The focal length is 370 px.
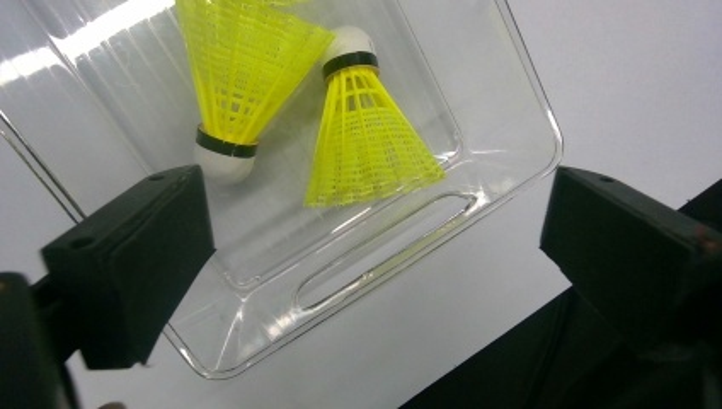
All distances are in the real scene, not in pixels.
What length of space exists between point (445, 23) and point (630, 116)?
0.138m

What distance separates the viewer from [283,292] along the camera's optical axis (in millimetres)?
204

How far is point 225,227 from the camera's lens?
0.192 meters

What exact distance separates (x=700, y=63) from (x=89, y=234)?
334 millimetres

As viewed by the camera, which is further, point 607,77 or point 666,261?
point 607,77

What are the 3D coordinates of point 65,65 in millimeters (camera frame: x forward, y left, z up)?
(166, 134, 63)

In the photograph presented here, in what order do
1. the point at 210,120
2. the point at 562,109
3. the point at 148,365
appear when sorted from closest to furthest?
the point at 210,120 → the point at 148,365 → the point at 562,109

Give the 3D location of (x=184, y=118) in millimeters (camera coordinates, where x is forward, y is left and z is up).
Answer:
(180, 86, 42)

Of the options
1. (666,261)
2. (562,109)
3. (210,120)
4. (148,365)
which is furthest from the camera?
(562,109)

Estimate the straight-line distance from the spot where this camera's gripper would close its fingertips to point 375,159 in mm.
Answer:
49

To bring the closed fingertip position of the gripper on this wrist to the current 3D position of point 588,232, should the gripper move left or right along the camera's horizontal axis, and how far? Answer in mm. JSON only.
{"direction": "right", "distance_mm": 45}

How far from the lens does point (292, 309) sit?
0.679 ft

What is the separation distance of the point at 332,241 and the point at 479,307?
10.4cm

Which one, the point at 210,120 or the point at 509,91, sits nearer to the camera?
the point at 210,120

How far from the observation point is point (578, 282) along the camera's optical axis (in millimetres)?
85

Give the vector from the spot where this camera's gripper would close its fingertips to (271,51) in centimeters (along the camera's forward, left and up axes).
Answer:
(2.9, 3.8, 5.2)

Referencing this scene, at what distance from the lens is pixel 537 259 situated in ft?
0.776

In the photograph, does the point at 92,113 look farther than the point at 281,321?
No

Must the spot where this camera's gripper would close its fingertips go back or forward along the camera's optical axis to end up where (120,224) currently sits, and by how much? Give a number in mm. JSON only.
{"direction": "back", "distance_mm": 44}

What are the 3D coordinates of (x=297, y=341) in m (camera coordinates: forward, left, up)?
(0.211, 0.037, -0.078)

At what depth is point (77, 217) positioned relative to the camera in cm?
17.7

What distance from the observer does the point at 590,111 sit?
228 mm

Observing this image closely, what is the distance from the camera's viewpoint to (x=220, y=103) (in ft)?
0.489

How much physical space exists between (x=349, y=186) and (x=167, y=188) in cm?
8.6

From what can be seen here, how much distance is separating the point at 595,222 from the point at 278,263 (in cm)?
15.8

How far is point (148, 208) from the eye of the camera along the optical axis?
70 millimetres

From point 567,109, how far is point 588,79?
22 mm
